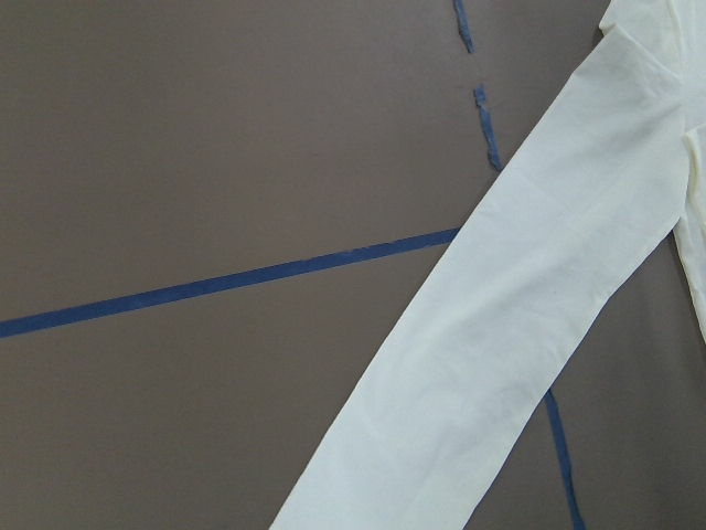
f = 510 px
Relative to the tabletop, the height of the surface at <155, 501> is 0.0 centimeters.
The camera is 36.5 centimeters above the tabletop.
